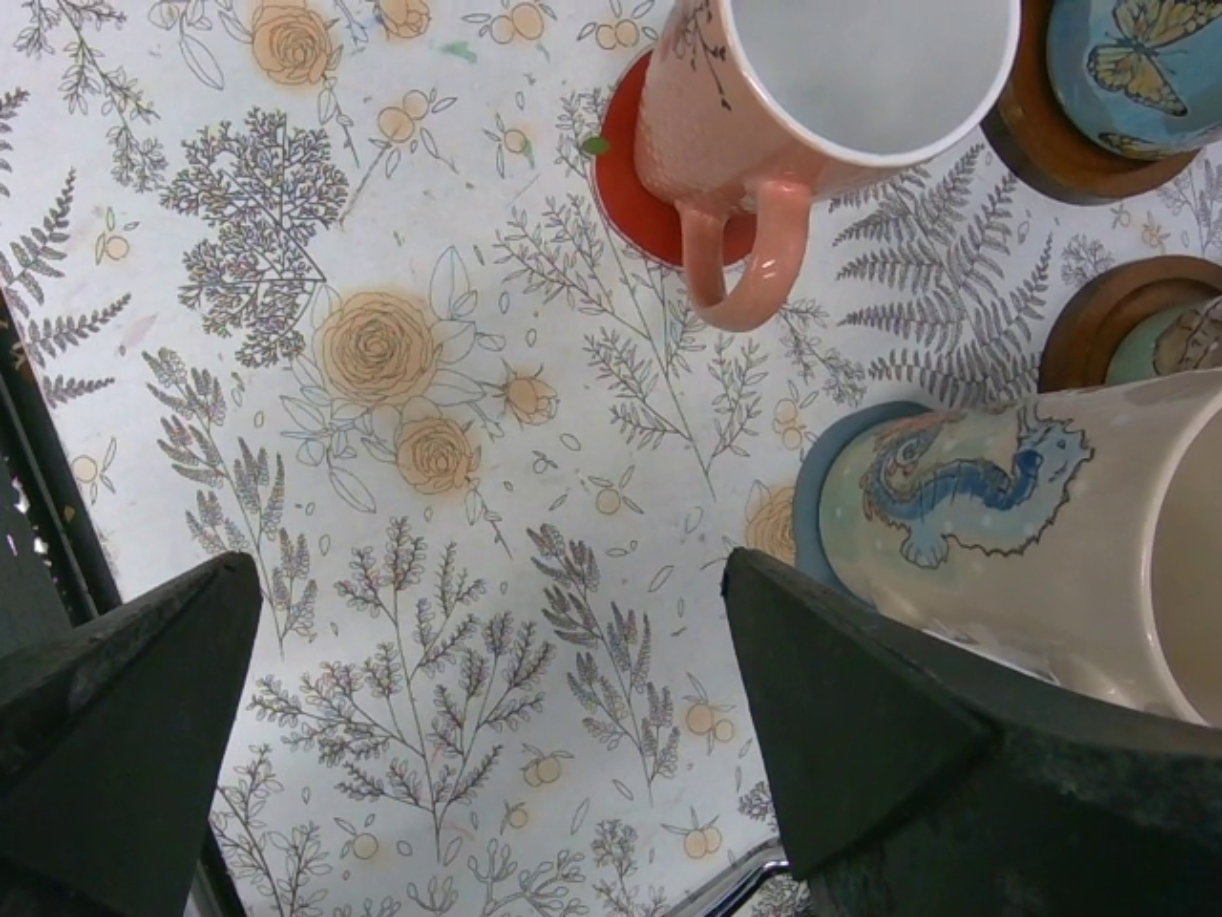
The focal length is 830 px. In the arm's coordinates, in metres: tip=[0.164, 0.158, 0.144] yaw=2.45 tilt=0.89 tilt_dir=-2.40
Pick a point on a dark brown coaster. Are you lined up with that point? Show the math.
Dark brown coaster: at (1152, 285)
Where the gripper would land if lowered straight down: (427, 521)
Offset right in the image ≈ 0.292 m
Offset up in the image ≈ 0.090 m
Image right, in the arm's axes = (cos(yaw), sin(yaw)) = (cos(2.45), sin(2.45)) = (-0.770, 0.638)
Image up, in the arm's axes = (-sin(yaw), cos(yaw)) = (-0.638, -0.770)
Move = offset right × image right + offset up × image up = 0.292 × (-0.770, 0.638) + 0.090 × (-0.638, -0.770) = (-0.282, 0.117) m
New position = tip + move = (0.164, 0.158) + (-0.282, 0.117) = (-0.118, 0.275) m
Length of the move = √((-0.282)² + 0.117²) = 0.305 m
Lined up (within 0.02 m)? 0.305 ≥ 0.02, so no
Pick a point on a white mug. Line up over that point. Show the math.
White mug: at (1056, 526)
Where the gripper would land if lowered straight down: (427, 521)
Offset right in the image ≈ 0.142 m
Offset up in the image ≈ 0.003 m
Image right, in the arm's axes = (cos(yaw), sin(yaw)) = (cos(2.45), sin(2.45)) = (-0.770, 0.638)
Image up, in the arm's axes = (-sin(yaw), cos(yaw)) = (-0.638, -0.770)
Move = offset right × image right + offset up × image up = 0.142 × (-0.770, 0.638) + 0.003 × (-0.638, -0.770) = (-0.111, 0.088) m
New position = tip + move = (0.164, 0.158) + (-0.111, 0.088) = (0.053, 0.246) m
Length of the move = √((-0.111)² + 0.088²) = 0.142 m
Lined up before the move (within 0.02 m)? 0.142 ≥ 0.02, so no
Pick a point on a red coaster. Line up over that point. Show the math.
Red coaster: at (640, 214)
Where the gripper would land if lowered straight down: (427, 521)
Offset right in the image ≈ 0.077 m
Offset up in the image ≈ 0.109 m
Image right, in the arm's axes = (cos(yaw), sin(yaw)) = (cos(2.45), sin(2.45)) = (-0.770, 0.638)
Image up, in the arm's axes = (-sin(yaw), cos(yaw)) = (-0.638, -0.770)
Move = offset right × image right + offset up × image up = 0.077 × (-0.770, 0.638) + 0.109 × (-0.638, -0.770) = (-0.129, -0.035) m
New position = tip + move = (0.164, 0.158) + (-0.129, -0.035) = (0.035, 0.123) m
Length of the move = √((-0.129)² + (-0.035)²) = 0.134 m
Lined up before the move (within 0.02 m)? 0.134 ≥ 0.02, so no
